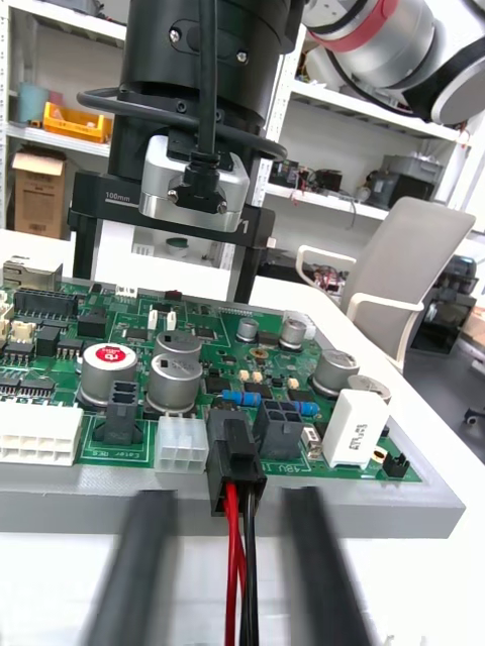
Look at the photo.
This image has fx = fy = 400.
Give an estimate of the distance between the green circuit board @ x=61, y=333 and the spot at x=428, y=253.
125.2 cm
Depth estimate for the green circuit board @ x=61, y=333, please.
16.7 cm
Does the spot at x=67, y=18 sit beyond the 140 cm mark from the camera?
yes
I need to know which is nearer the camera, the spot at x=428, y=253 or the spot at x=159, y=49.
the spot at x=159, y=49
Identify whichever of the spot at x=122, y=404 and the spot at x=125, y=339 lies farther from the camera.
the spot at x=125, y=339
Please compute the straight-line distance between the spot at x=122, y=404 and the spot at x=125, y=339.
7.1 cm
